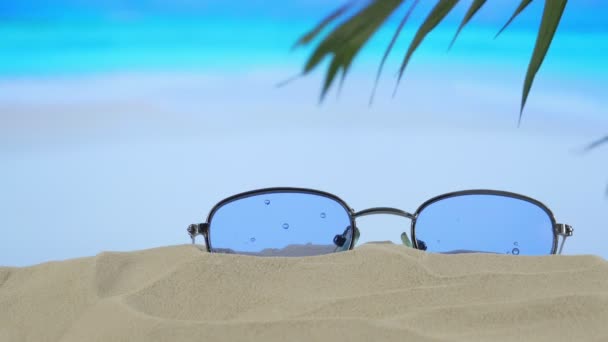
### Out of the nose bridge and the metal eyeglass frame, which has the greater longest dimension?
The metal eyeglass frame comes out bigger.

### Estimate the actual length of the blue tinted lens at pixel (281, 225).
Approximately 4.9 cm.

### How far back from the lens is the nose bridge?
That's 48.6 cm.

